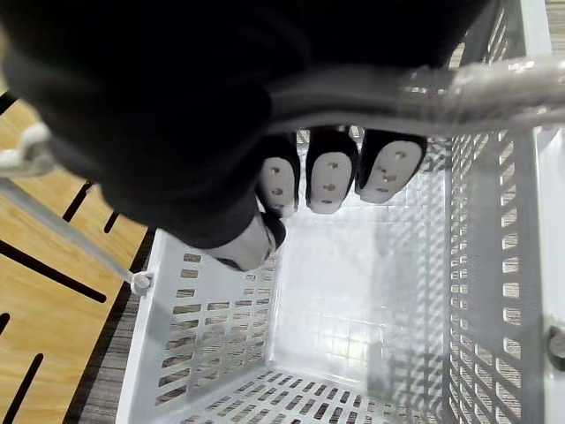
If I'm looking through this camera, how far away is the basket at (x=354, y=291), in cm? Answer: ~32.8 centimetres.
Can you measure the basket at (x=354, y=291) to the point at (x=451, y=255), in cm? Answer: ~11.4 centimetres.
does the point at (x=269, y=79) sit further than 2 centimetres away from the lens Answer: Yes.
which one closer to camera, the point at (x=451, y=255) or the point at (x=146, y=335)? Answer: The point at (x=146, y=335).
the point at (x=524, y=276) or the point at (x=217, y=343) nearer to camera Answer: The point at (x=524, y=276).
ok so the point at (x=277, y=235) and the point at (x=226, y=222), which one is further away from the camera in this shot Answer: The point at (x=277, y=235).
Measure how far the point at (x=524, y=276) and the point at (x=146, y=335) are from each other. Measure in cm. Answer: ~23.7 centimetres.
